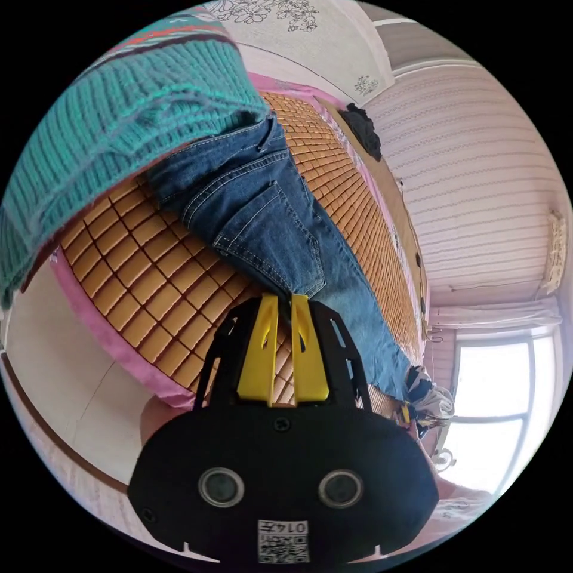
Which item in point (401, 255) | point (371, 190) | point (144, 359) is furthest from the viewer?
point (401, 255)

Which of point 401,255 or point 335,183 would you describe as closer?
point 335,183

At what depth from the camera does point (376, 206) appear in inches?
26.32

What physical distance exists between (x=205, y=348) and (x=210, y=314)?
0.04 meters

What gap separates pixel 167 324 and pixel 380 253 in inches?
27.93

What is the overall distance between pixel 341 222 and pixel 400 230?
0.89 metres

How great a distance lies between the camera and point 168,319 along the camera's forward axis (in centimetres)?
15.4

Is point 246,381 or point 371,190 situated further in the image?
point 371,190

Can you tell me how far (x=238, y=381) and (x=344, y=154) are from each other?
0.81 m

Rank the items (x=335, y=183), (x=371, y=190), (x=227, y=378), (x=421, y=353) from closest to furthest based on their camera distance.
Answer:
1. (x=227, y=378)
2. (x=335, y=183)
3. (x=371, y=190)
4. (x=421, y=353)

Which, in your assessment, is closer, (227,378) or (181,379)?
(227,378)

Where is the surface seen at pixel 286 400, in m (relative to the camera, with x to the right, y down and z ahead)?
(-0.003, 0.175, 0.241)

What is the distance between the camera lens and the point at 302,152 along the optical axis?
347mm

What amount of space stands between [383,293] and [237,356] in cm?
65.6

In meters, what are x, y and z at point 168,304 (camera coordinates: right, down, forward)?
(-0.130, 0.013, 0.155)

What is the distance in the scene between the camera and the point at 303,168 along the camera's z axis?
0.34 metres

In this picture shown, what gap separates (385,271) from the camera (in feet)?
2.07

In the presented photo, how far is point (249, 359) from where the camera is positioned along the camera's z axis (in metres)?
0.07

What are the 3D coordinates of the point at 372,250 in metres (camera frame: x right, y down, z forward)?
(0.301, -0.150, 0.551)

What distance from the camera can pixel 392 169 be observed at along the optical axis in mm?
1260

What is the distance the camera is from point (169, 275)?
15.7 centimetres

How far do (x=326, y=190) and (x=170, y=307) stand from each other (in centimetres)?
43.9

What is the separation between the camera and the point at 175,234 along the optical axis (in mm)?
160
